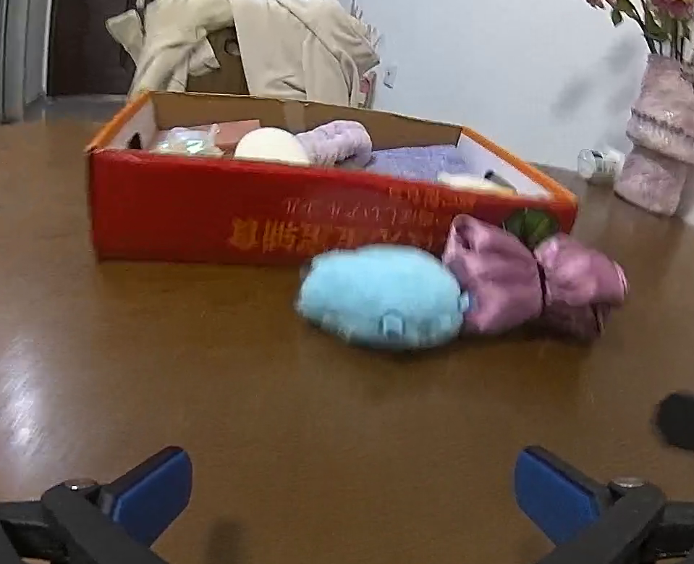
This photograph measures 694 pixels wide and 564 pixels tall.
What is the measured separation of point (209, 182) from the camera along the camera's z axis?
0.993ft

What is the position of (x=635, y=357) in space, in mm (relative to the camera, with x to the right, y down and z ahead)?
(195, 48, 327)

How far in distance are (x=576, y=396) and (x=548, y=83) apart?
103.4cm

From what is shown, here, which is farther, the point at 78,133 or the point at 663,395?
the point at 78,133

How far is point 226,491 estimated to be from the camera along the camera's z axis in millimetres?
183

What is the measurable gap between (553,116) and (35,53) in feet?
13.678

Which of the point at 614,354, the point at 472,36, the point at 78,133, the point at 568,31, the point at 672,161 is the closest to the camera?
the point at 614,354

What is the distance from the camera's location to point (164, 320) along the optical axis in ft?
0.891

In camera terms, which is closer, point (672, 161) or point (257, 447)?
point (257, 447)

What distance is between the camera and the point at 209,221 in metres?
0.316

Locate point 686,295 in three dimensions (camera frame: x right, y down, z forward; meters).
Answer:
(0.335, 0.008, 0.459)

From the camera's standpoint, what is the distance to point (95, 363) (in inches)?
9.09

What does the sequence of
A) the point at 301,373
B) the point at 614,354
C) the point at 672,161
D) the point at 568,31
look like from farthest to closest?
1. the point at 568,31
2. the point at 672,161
3. the point at 614,354
4. the point at 301,373

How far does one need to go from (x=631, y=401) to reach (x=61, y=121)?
68.5 cm

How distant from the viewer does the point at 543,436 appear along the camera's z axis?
0.242 m

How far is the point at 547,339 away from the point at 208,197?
0.739 ft

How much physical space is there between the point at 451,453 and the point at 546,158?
41.21 inches

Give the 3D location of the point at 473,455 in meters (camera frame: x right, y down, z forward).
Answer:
(0.055, 0.075, 0.223)

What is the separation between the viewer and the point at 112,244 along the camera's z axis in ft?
1.015

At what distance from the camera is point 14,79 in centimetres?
319.1

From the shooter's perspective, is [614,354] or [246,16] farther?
[246,16]

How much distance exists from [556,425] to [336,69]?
41.61 inches

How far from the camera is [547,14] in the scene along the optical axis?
1090 mm
